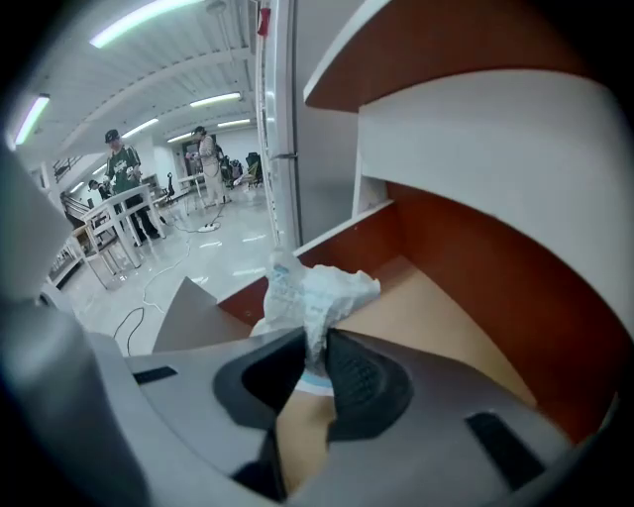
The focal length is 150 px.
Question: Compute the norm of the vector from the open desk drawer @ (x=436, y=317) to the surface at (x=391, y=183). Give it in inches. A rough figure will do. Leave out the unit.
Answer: 6

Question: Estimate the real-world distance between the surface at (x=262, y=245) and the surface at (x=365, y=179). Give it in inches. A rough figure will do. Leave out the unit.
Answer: 52

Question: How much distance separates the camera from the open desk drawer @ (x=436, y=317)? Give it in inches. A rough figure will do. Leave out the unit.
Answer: 6

